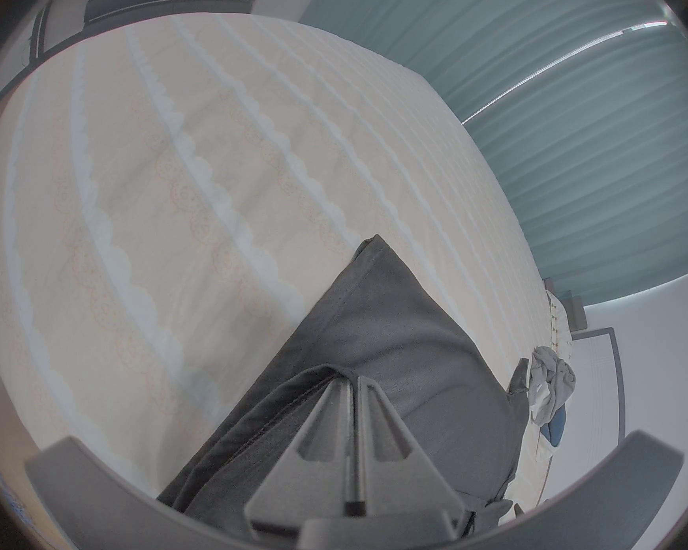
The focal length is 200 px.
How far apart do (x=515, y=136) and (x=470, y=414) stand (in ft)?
4.890

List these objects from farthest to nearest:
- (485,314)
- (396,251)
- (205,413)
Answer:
(485,314)
(396,251)
(205,413)

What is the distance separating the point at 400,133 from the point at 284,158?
10.00 inches

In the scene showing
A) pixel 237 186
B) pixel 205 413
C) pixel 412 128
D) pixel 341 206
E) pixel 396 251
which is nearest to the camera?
pixel 205 413

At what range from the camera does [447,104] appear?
0.975m

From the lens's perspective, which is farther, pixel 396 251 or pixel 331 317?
pixel 396 251

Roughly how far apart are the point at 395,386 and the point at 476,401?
0.163m

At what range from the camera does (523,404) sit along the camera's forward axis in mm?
318

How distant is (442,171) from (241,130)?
36.9 cm

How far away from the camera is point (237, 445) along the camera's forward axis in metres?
0.081

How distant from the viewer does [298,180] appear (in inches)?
6.49

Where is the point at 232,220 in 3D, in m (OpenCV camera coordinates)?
(-0.076, -0.037, 0.127)

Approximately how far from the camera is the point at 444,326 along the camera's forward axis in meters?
0.202

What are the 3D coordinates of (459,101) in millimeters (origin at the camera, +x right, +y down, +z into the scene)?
(704, -1083, 919)

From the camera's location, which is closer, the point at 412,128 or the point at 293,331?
the point at 293,331

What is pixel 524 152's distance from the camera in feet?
2.845

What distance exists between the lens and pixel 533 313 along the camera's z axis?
1.900ft

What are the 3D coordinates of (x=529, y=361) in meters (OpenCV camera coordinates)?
(0.532, 0.248, 0.428)

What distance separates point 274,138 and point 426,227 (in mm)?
207

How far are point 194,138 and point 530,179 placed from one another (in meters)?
1.609

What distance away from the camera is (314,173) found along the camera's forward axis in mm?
177

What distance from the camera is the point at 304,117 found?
0.191 m

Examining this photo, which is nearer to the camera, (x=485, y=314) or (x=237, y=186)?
(x=237, y=186)
